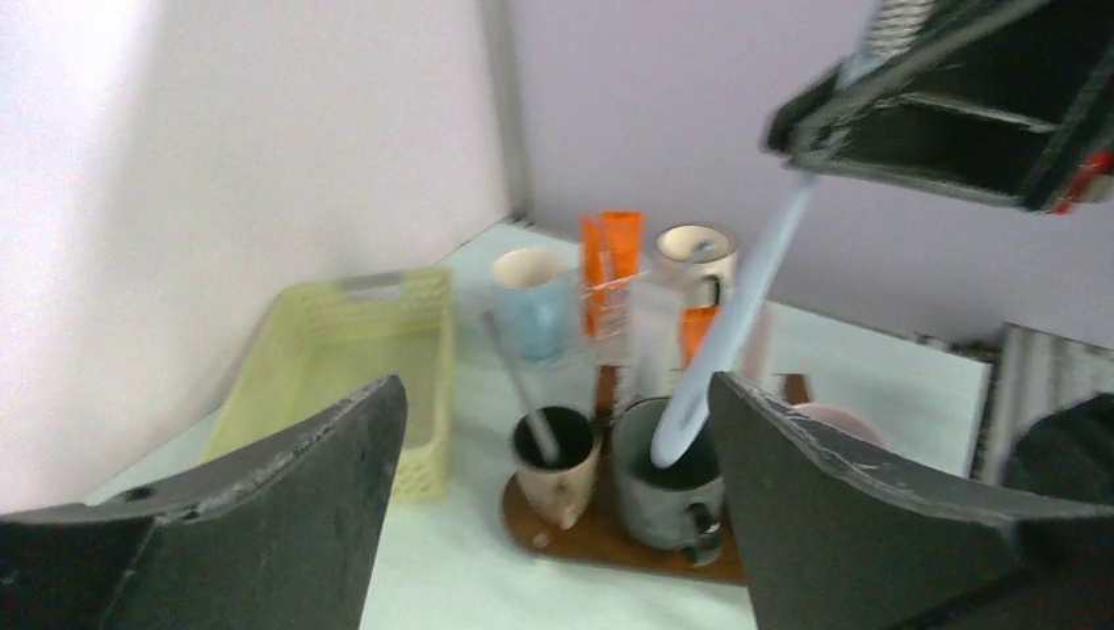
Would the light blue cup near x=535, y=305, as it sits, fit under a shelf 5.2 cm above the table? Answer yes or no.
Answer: no
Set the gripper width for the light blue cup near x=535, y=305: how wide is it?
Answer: roughly 8.6 cm
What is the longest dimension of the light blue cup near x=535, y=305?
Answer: roughly 12.8 cm
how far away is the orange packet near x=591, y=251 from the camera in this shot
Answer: roughly 62.8 cm
